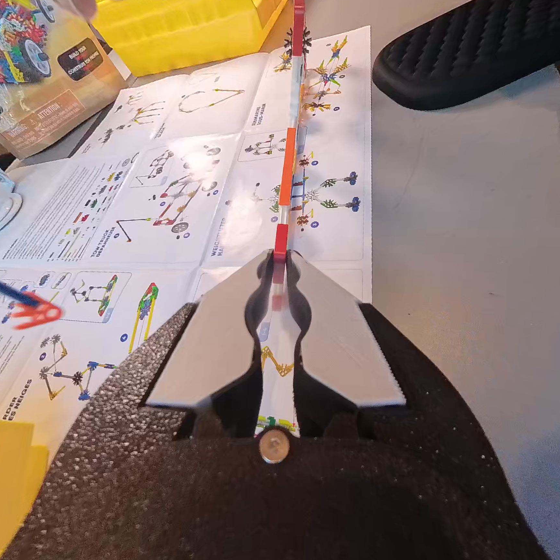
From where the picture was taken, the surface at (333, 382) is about 69 mm away.
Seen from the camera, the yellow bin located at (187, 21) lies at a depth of 389 mm.
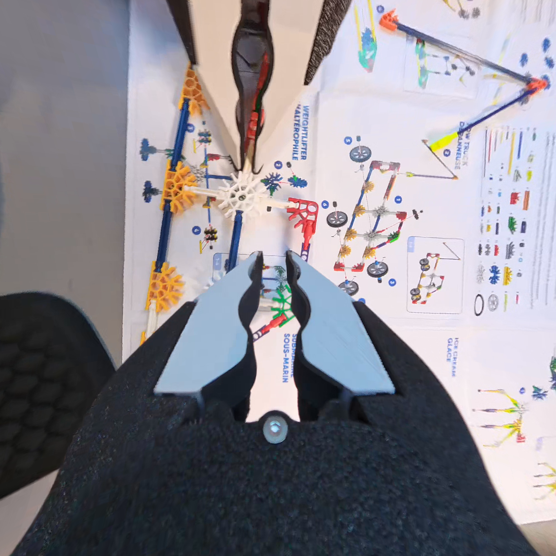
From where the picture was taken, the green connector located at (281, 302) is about 191 mm away.
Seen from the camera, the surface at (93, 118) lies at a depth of 170 mm.
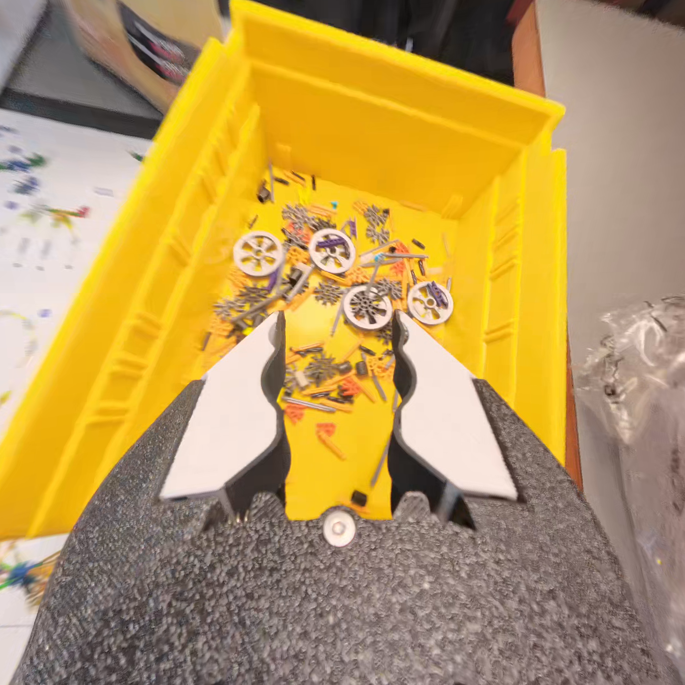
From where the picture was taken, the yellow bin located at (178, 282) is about 171 mm away.
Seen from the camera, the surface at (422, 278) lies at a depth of 249 mm.
